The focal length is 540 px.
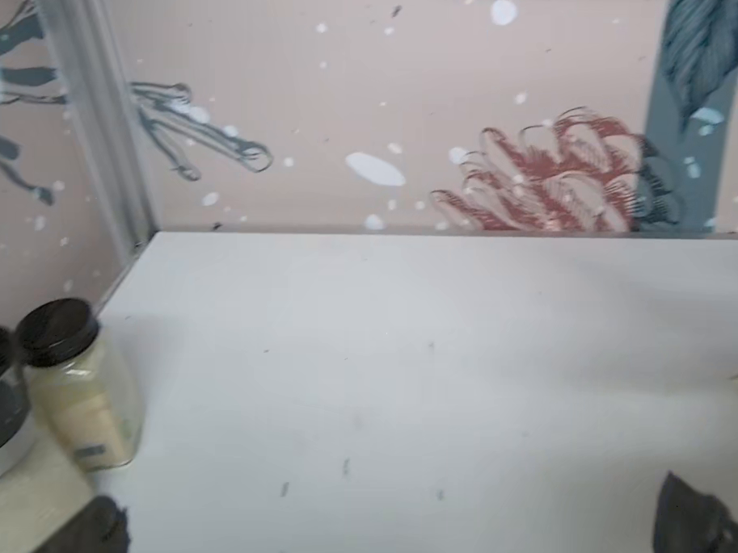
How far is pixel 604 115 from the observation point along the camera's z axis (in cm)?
53.1

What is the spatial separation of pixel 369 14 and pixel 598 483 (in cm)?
40.8

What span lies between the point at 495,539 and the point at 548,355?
0.484 ft

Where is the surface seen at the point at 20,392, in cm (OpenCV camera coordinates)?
(-17.5, 5.3, 29.2)

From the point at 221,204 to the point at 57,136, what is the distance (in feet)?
0.565

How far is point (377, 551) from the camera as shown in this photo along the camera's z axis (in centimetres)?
33.4

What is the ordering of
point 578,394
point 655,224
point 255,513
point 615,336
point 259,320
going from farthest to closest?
point 655,224 > point 259,320 > point 615,336 > point 578,394 > point 255,513

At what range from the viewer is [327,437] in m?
0.393

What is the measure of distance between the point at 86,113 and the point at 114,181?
2.88 inches

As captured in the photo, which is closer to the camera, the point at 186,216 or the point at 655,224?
the point at 655,224

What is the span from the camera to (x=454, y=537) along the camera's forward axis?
33.7cm

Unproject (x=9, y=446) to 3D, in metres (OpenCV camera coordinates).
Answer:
(-0.180, 0.077, 0.294)

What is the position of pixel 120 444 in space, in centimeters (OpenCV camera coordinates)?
(-16.1, 9.9, 37.8)

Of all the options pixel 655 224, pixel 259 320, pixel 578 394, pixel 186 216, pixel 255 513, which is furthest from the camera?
pixel 186 216

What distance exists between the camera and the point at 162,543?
1.138ft

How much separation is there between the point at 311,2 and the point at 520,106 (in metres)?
0.228

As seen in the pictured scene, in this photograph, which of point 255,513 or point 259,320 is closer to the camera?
point 255,513

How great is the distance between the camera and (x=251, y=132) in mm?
572

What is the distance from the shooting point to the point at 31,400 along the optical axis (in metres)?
0.313

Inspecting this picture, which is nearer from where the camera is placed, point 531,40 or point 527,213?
point 531,40

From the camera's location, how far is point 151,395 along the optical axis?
1.414 ft

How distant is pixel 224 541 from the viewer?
0.345 meters

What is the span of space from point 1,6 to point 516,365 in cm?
49.3
